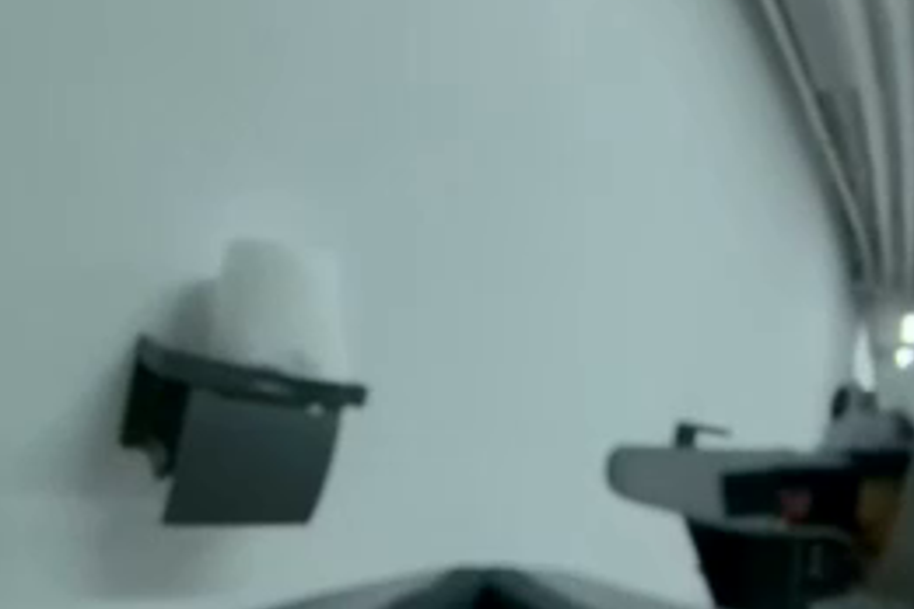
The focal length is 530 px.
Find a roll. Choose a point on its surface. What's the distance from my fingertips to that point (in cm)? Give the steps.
Where the fingertips would meet: at (510, 549), depth ≈ 11.0 cm
Roll: at (274, 302), depth ≈ 38.2 cm
Ahead = object depth − fingertip depth = 38.2 − 11.0 = 27.2 cm
Right of the fingertips ≈ -15.8 cm
Down from the fingertips ≈ -5.7 cm
Straight-line distance = √(ahead² + right² + down²) = √(27.2² + (-15.8)² + (-5.7)²) = 32.0 cm
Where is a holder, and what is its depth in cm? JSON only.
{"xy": [236, 439], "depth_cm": 36.0}
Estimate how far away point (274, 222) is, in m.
0.469
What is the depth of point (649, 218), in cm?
100.1
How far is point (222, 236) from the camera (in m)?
0.433
